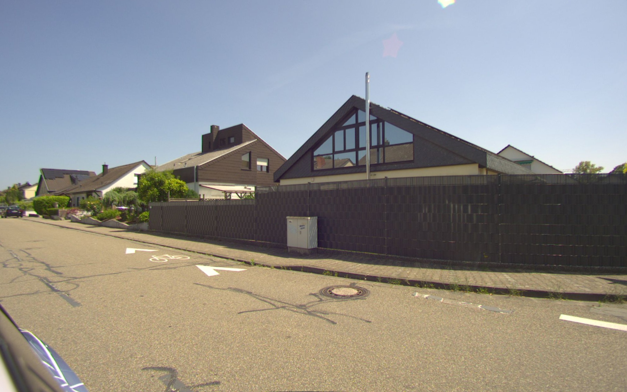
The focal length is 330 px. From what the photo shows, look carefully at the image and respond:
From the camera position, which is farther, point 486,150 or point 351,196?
point 486,150

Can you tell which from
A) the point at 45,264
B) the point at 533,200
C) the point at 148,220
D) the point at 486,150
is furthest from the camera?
the point at 148,220

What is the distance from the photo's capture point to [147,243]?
11761 mm

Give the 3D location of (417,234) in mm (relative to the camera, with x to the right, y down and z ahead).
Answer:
(2455, 874, 7365)

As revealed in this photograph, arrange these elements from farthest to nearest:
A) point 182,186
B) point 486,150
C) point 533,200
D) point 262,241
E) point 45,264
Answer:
1. point 182,186
2. point 486,150
3. point 262,241
4. point 45,264
5. point 533,200

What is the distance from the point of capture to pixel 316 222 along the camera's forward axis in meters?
9.08

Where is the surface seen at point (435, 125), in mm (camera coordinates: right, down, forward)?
(5351, -2823, 13706)

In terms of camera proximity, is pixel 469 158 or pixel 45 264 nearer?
pixel 45 264

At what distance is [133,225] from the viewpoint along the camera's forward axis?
1865 centimetres

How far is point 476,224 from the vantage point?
6845 millimetres

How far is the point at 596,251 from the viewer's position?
636cm

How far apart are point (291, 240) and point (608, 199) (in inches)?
279

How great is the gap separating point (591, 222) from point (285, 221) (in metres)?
7.29

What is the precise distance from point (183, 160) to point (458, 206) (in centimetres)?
2634

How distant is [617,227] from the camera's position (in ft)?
20.8

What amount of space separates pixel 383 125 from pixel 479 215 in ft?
31.3

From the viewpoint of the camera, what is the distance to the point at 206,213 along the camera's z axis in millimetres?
13368

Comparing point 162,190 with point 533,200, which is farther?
point 162,190

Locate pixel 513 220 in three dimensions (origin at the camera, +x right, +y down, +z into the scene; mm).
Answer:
(4197, 505, 6671)

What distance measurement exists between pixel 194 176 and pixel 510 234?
68.5 feet

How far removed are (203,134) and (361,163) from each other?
20.8 meters

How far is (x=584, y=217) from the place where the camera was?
6.43 m

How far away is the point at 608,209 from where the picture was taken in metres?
6.39
